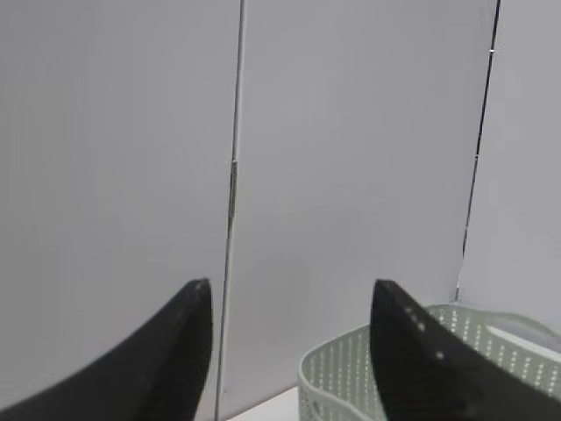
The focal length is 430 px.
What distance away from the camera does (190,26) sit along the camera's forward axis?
0.318 m

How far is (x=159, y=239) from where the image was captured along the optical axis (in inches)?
12.47

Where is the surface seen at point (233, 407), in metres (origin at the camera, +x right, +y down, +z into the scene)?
(-0.041, 0.186, 0.382)

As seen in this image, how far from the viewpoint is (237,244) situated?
1.187 feet

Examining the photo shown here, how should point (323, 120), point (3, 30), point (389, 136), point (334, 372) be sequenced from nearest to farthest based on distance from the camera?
1. point (3, 30)
2. point (334, 372)
3. point (323, 120)
4. point (389, 136)

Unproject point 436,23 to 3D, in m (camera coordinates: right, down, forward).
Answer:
(0.190, -0.211, 0.532)

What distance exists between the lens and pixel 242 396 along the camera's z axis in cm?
38.7

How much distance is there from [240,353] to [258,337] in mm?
22

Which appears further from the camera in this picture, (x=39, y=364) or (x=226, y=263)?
(x=226, y=263)

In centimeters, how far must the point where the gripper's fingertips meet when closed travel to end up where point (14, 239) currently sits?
20.7

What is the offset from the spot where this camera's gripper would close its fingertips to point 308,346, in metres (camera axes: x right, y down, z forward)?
(0.027, 0.124, 0.325)

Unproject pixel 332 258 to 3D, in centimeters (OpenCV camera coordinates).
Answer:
(5.5, 6.6, 45.1)

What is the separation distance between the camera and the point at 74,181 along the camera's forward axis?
27.7 cm

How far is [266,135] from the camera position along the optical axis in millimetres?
376

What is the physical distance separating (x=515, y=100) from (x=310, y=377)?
486mm

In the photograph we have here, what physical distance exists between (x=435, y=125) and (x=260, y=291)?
0.335 meters

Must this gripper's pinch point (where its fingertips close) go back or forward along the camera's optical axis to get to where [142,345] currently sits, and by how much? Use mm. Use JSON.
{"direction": "back", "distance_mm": 37}

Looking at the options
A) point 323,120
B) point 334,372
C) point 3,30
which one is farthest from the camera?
point 323,120

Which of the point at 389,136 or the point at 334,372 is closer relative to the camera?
the point at 334,372

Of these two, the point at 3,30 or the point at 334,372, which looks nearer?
the point at 3,30

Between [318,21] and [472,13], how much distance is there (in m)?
0.305

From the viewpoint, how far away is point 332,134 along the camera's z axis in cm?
43.4

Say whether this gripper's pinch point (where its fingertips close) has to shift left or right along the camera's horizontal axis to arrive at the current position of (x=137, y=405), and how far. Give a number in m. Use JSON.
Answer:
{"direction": "left", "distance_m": 0.024}

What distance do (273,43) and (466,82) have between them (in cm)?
35.9

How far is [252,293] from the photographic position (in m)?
0.378

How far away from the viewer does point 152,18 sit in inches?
11.76

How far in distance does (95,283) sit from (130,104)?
12.2 centimetres
